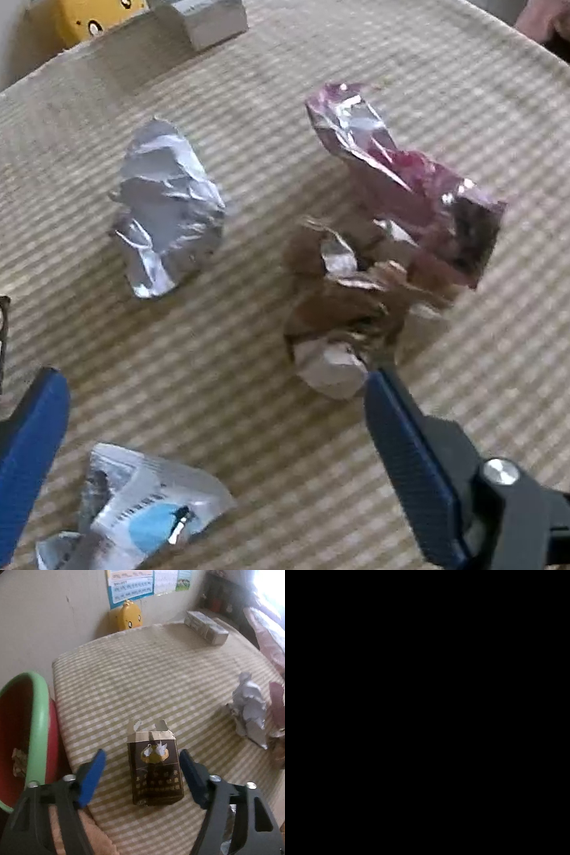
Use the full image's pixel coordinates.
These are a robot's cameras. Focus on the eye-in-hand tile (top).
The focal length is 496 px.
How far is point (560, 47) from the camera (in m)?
0.35
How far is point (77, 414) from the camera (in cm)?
24.1
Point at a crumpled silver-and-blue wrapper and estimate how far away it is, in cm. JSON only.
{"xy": [133, 538], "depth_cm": 16.4}
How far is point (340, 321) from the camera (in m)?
0.19
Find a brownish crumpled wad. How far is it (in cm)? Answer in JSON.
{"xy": [342, 313], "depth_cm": 18.6}
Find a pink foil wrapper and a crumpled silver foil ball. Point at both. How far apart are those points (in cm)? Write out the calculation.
Pink foil wrapper: at (398, 176), depth ≈ 23.6 cm
Crumpled silver foil ball: at (169, 216), depth ≈ 24.1 cm
Offset in the image plane ≈ 11.6 cm
Depth offset = 24.1 − 23.6 = 0.5 cm
Straight-line distance = √(offset in the image plane² + depth offset²) = √(11.6² + 0.5²) = 11.6 cm
